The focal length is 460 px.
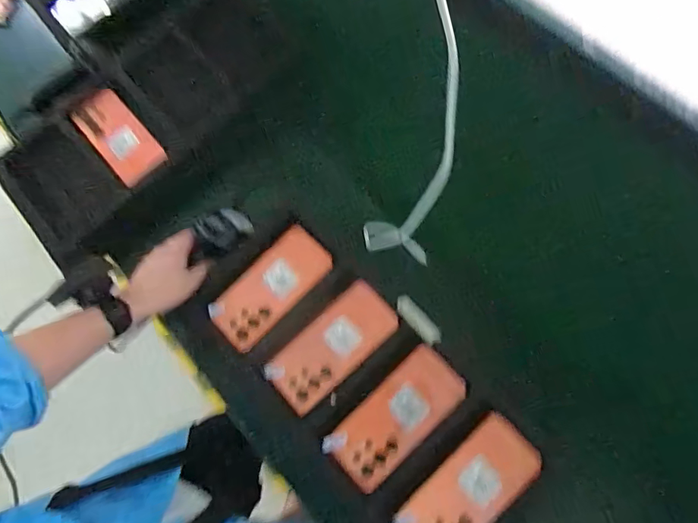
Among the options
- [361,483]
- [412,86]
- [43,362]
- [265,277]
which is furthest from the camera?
[412,86]

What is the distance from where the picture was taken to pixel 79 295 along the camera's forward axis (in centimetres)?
52.8

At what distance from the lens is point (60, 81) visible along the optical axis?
30.79 inches

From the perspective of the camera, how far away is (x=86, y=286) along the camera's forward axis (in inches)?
21.05

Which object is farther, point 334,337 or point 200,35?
point 200,35

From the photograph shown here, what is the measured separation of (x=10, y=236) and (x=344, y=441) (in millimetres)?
1796

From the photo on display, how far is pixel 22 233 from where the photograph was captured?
180.3 cm

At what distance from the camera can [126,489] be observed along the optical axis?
51.1 centimetres

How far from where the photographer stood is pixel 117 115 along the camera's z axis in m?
0.73

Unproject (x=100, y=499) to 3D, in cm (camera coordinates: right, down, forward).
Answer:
(-24.8, 23.8, 47.0)

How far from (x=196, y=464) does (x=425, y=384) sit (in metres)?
0.32

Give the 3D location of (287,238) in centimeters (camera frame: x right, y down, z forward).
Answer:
(-8.3, -3.2, 63.5)

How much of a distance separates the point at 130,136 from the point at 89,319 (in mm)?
340

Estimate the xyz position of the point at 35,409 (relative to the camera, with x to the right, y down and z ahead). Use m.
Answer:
(-0.293, 0.139, 0.443)

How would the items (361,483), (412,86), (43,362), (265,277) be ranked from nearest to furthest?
1. (43,362)
2. (361,483)
3. (265,277)
4. (412,86)

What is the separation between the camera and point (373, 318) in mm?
589

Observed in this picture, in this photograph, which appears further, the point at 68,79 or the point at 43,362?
the point at 68,79

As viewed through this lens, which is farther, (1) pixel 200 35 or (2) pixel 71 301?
(1) pixel 200 35

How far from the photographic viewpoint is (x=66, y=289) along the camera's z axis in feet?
1.73

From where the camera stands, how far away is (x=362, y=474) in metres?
0.54

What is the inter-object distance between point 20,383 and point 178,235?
25.6 cm

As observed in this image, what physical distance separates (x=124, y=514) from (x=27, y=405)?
13.9 cm

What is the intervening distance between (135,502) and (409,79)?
664 millimetres
